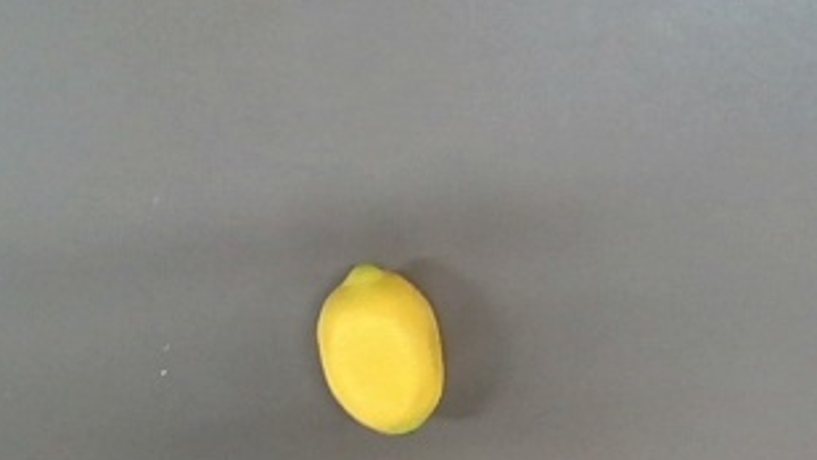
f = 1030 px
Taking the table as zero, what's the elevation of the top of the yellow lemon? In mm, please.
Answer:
57 millimeters
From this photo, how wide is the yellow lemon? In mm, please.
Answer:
62 millimeters
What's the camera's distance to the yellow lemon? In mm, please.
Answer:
515 millimeters
